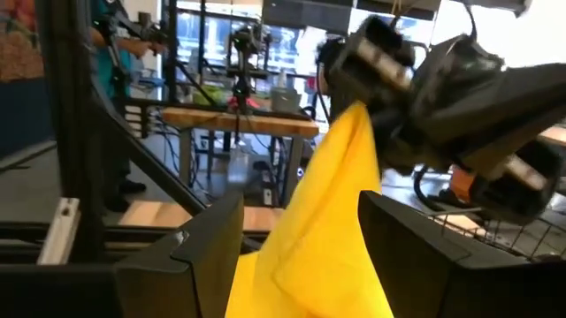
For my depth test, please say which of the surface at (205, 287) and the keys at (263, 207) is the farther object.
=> I can't see the keys here.
